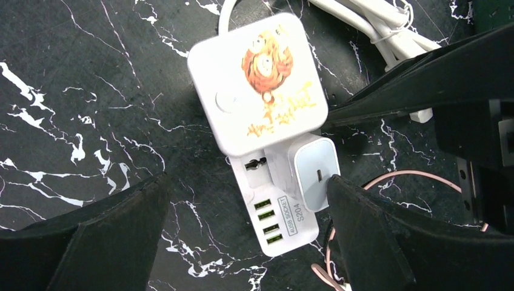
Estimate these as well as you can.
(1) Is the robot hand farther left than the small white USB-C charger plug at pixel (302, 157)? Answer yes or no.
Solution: yes
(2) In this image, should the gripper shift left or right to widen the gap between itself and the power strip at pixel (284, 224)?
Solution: left
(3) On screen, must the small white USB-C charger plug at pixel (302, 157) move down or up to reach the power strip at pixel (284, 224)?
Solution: down
